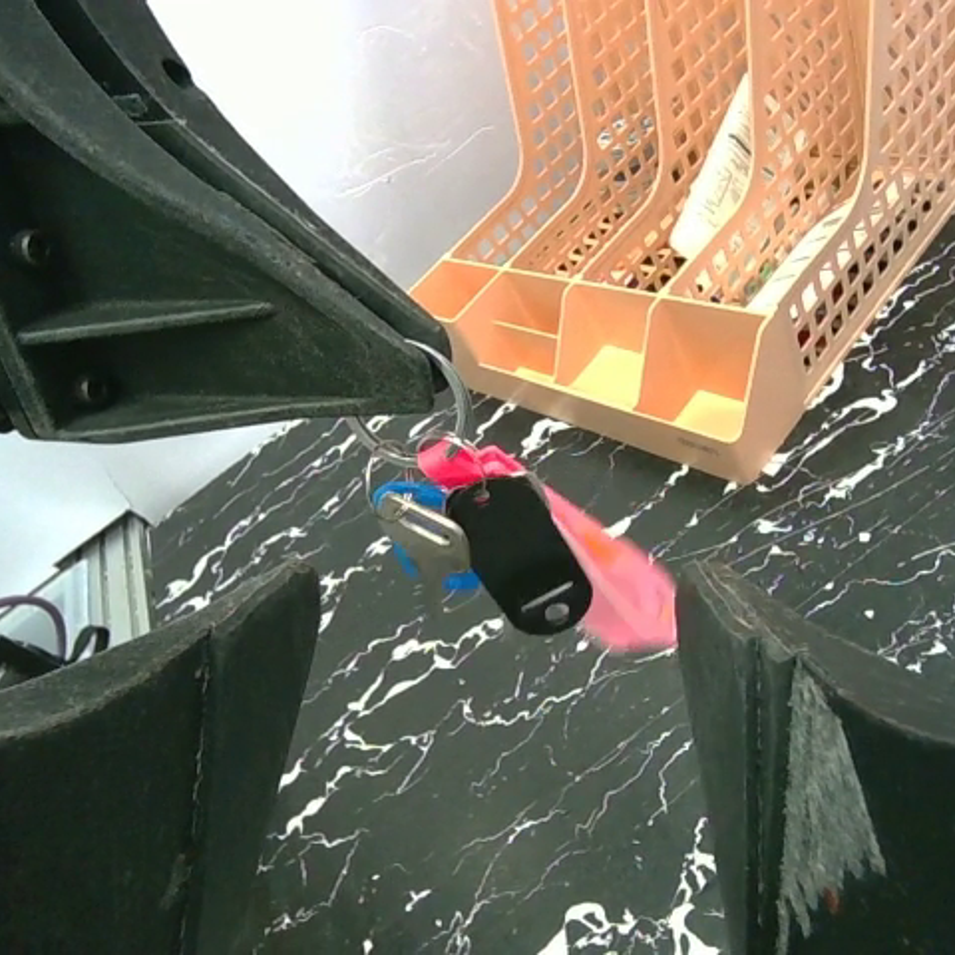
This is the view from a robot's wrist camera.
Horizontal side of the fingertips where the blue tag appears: left
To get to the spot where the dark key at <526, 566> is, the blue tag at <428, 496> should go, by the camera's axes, 21 millimetres to the right, 15 millimetres down and 0 millimetres forward.
